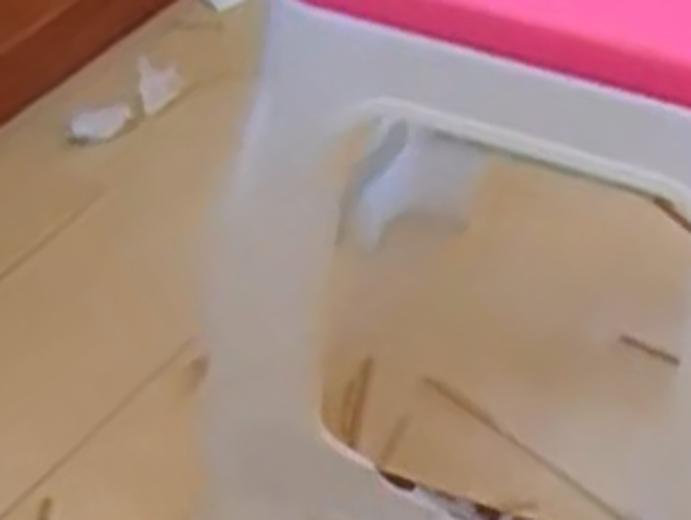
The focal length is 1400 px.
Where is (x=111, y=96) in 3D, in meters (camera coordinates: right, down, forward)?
(-0.184, -0.130, 1.119)

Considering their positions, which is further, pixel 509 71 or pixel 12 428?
pixel 12 428

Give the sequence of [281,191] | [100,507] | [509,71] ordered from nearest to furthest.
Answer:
[509,71], [281,191], [100,507]

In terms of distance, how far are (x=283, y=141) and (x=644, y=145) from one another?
16.9cm

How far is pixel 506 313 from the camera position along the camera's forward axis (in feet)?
3.675

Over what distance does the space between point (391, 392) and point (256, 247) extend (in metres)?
0.316

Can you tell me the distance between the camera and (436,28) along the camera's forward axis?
22.61 inches

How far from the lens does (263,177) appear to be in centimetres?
65.9

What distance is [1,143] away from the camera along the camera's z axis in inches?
42.33

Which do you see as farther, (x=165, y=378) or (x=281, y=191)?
(x=165, y=378)

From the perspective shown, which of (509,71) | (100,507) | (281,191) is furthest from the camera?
(100,507)

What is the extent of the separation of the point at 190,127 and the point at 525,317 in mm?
305

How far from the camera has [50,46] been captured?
1.090 metres

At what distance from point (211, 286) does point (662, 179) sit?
23.5 cm

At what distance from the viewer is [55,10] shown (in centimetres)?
106.1

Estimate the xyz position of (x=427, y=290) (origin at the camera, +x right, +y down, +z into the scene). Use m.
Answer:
(0.065, 0.024, 1.110)

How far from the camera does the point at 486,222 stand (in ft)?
3.516

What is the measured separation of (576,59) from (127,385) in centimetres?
49.9

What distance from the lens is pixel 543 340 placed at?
112.9 centimetres

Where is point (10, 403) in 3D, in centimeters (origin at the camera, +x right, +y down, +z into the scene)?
(-22.4, 9.6, 95.9)

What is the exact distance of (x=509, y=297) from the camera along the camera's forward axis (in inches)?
43.72

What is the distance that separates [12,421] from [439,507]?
1.105ft

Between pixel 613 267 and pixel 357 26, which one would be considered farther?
pixel 613 267
